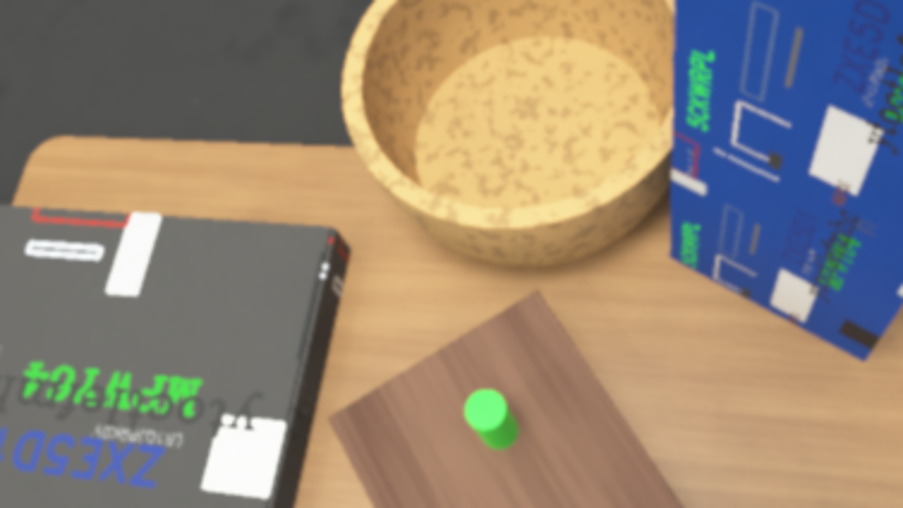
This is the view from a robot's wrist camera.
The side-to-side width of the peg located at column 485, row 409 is 8 mm.
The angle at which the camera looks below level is 63°.
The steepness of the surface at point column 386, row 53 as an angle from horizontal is 87°.
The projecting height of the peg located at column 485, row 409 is 19 mm.
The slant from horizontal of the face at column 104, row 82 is 0°.
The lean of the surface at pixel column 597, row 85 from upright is 90°.
